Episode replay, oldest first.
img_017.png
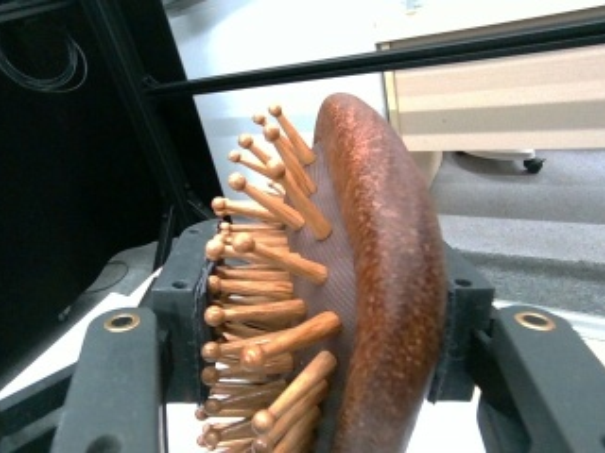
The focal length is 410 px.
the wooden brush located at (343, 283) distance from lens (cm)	8
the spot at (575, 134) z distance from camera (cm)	114
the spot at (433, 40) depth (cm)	110
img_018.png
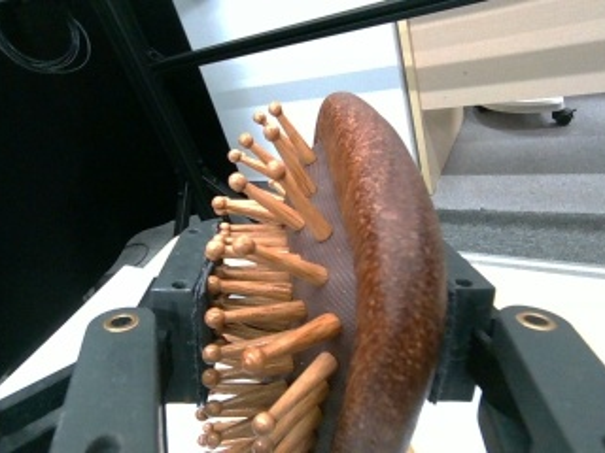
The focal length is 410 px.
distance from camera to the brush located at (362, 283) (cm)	7
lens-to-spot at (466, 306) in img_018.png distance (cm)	8
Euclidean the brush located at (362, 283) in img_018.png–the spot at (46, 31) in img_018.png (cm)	144
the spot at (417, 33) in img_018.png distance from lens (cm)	117
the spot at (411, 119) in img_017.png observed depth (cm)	131
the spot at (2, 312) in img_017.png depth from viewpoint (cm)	117
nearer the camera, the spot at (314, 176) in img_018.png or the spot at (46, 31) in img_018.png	spot at (314, 176) in img_018.png
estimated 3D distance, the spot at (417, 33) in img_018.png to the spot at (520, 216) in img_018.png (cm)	63
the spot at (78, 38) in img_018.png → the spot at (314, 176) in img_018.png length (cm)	143
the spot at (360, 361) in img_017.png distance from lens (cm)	6
